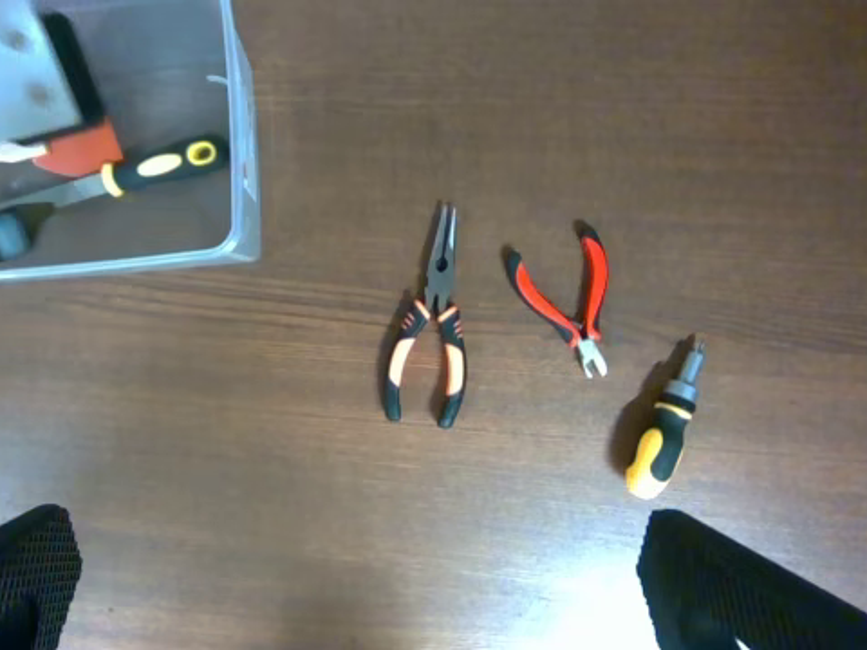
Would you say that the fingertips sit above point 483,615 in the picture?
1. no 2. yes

2. yes

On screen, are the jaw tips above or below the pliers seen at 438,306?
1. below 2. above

1. below

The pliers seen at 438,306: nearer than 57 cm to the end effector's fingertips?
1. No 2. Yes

2. Yes

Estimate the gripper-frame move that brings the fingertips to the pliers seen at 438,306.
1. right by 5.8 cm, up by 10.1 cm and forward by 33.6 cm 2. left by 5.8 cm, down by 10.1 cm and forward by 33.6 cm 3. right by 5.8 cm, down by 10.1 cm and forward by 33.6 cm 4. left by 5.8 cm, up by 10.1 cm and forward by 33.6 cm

3. right by 5.8 cm, down by 10.1 cm and forward by 33.6 cm

